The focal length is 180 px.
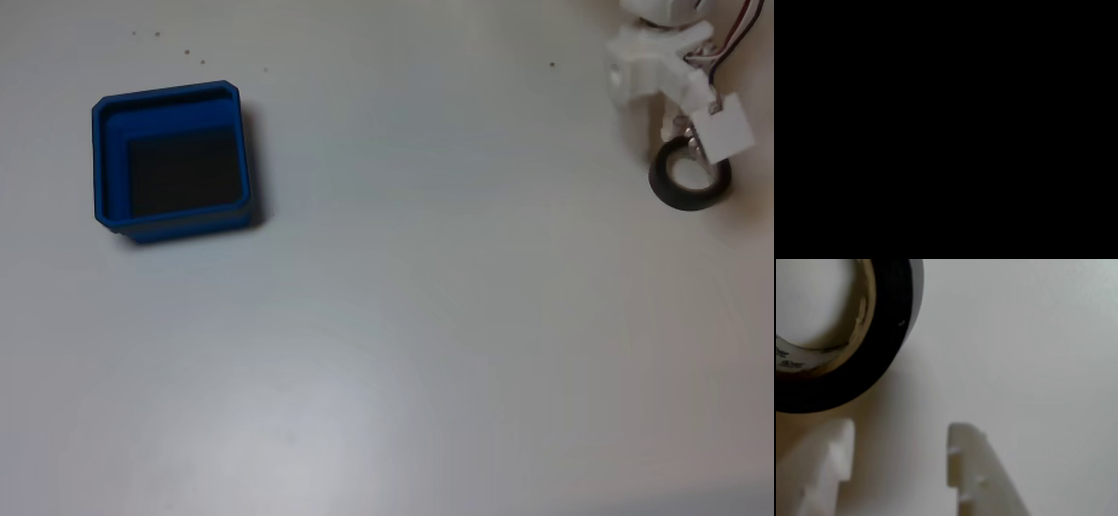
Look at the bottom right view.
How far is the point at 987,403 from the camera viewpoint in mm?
138

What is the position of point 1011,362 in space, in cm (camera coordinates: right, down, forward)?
(4.3, -1.7, 13.5)

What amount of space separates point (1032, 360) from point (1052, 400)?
34 mm

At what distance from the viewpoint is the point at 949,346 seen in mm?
125

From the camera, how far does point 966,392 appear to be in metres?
0.134

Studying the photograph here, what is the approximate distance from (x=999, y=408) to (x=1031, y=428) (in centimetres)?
3.0

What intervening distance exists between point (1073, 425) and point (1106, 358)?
0.170 ft

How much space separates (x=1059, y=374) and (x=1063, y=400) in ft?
0.065

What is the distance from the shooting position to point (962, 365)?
0.129 m

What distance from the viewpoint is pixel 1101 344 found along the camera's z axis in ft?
0.467

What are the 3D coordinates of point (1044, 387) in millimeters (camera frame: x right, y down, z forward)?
(67, 0, 143)

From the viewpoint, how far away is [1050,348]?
137mm

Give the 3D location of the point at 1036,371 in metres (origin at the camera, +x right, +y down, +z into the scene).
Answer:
(0.061, -0.011, 0.139)

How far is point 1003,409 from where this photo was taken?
141 millimetres

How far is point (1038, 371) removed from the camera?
13.9 cm

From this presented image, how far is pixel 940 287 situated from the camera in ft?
0.382
